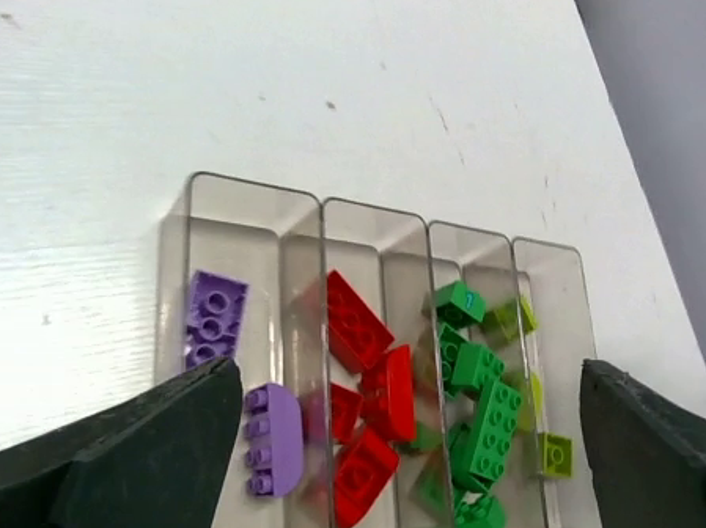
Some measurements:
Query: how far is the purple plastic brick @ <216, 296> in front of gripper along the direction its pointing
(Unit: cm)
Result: Approx. 14.9 cm
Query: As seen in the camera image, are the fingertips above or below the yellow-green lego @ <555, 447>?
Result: Above
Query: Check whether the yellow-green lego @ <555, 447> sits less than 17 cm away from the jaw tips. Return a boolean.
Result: False
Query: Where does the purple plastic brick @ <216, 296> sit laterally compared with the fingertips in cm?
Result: Left: 12.1 cm
